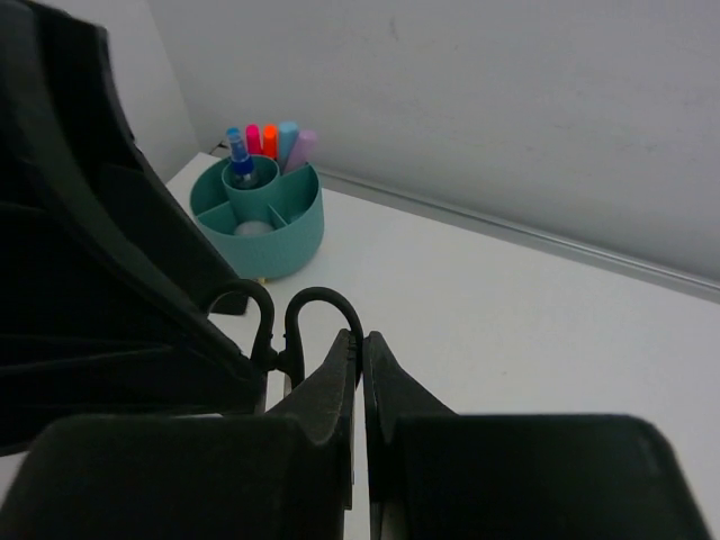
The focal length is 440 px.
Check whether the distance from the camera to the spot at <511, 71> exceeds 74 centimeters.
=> no
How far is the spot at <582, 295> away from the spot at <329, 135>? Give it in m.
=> 0.426
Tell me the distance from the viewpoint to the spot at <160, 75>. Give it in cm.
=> 69.3
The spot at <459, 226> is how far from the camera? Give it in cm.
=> 62.7
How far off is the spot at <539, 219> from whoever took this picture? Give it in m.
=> 0.628
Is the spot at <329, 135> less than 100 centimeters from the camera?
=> yes
